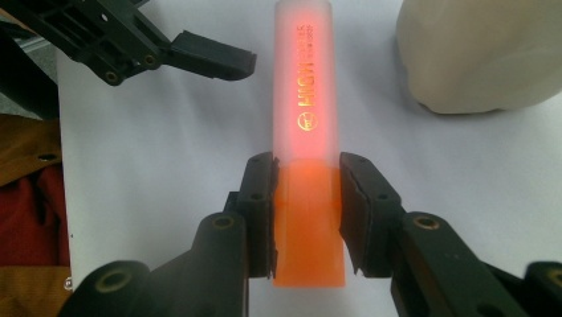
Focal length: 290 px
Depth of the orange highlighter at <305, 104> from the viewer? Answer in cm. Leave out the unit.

8.9

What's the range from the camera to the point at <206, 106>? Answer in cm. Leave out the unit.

19.6

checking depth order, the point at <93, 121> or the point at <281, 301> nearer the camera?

point at <281, 301>

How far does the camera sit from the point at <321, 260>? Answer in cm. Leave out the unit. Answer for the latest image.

7.9

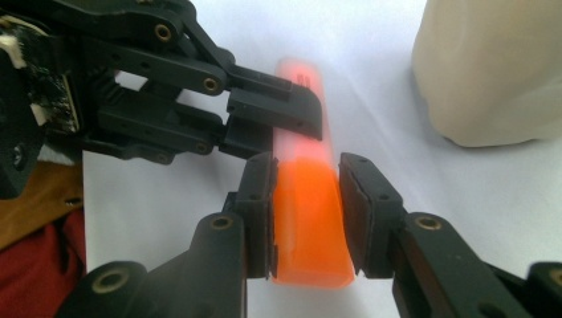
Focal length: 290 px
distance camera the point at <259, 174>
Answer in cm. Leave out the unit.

8.2

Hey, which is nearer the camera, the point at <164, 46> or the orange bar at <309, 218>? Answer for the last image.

orange bar at <309, 218>

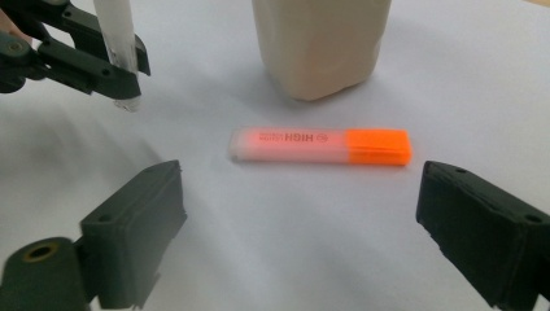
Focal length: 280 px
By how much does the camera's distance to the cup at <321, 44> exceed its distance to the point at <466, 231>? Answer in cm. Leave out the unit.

10.7

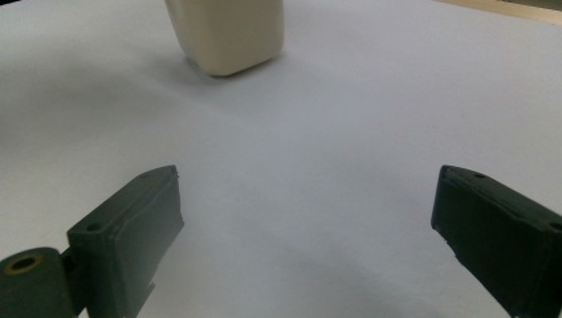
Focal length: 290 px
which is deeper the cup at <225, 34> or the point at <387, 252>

cup at <225, 34>

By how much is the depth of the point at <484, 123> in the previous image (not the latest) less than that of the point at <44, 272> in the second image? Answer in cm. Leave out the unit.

5.1

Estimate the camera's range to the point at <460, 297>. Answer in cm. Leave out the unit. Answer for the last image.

12.3

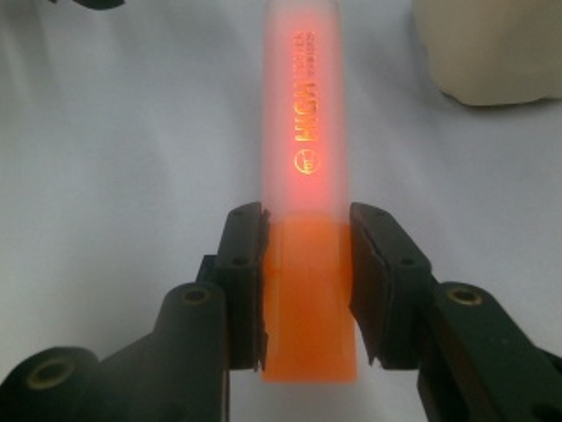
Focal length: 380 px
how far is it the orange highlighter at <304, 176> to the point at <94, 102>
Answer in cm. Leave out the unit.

15.8

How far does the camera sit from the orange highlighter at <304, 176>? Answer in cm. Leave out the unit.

8.7

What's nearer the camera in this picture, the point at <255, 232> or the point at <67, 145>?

point at <255, 232>

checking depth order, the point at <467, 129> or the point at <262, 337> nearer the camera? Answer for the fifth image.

point at <262, 337>

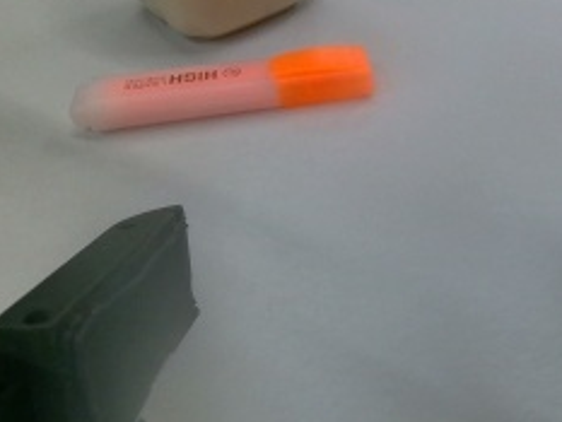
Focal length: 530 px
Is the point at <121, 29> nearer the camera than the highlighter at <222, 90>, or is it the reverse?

highlighter at <222, 90>

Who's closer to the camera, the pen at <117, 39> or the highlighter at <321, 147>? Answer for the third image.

pen

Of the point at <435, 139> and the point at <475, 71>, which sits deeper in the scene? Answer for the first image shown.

point at <435, 139>

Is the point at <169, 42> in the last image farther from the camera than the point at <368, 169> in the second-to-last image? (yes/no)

Yes.

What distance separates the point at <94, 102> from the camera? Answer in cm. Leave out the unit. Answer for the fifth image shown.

19.6

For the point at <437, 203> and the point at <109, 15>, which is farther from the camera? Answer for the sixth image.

point at <109, 15>

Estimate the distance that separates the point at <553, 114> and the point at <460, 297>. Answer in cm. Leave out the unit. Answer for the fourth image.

15.9

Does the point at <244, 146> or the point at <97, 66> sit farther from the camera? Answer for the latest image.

point at <97, 66>

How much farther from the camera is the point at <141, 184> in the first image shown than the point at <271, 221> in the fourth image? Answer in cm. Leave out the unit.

3.0

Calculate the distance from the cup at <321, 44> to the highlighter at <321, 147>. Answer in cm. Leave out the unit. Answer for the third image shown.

6.7

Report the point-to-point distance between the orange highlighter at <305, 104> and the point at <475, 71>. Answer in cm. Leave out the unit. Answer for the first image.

9.4

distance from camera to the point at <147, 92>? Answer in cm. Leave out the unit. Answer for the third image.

25.8

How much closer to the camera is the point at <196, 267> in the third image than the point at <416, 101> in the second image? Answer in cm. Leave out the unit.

2.5

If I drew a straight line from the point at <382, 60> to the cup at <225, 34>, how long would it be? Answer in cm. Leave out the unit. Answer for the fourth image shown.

13.6

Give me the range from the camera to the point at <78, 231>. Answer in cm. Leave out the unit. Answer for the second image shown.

28.5

